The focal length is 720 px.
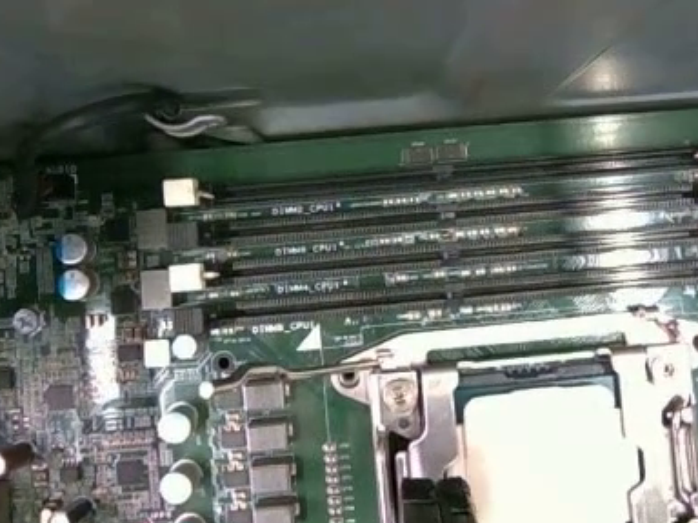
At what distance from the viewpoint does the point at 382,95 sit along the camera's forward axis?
0.547ft

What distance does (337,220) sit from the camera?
18.9 centimetres

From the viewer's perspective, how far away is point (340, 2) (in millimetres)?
104

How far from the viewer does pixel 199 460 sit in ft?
0.625

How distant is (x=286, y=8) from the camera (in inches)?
4.17

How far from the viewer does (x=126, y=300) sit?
19.1 cm

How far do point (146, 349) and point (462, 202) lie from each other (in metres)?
0.091

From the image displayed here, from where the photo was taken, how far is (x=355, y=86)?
0.156 metres

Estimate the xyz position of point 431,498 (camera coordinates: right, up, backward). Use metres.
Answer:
(0.016, -0.046, -0.141)

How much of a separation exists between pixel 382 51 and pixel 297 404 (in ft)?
0.321

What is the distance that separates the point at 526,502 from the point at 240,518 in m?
0.072

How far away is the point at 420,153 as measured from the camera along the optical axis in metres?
0.188

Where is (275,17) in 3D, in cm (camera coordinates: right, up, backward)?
(-1.1, 3.8, -10.9)

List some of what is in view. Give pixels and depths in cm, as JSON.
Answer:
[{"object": "cpu cover", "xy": [668, 453], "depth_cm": 18.2}]
